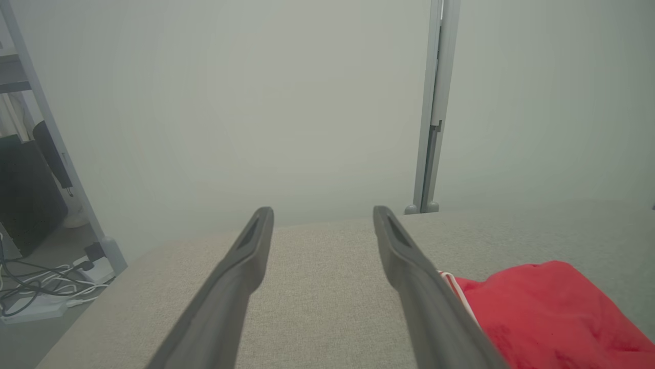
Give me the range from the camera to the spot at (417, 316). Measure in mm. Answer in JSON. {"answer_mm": 71}
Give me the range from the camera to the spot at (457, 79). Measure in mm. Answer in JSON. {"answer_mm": 691}
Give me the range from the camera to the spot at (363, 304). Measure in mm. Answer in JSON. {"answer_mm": 304}
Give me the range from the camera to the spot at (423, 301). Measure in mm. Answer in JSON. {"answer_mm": 71}
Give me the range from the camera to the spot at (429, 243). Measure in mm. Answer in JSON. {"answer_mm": 406}
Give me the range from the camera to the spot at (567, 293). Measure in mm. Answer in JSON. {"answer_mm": 256}
